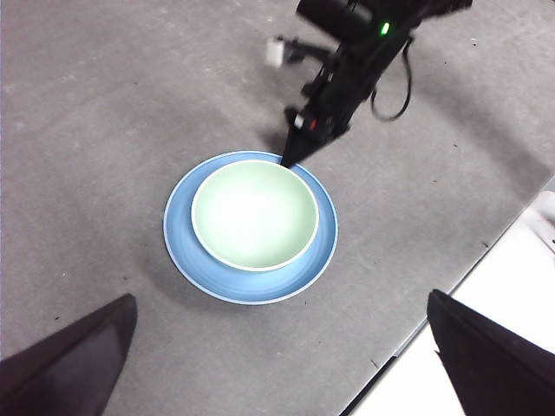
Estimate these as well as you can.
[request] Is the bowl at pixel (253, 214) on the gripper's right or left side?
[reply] left
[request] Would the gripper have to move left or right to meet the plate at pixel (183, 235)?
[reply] left
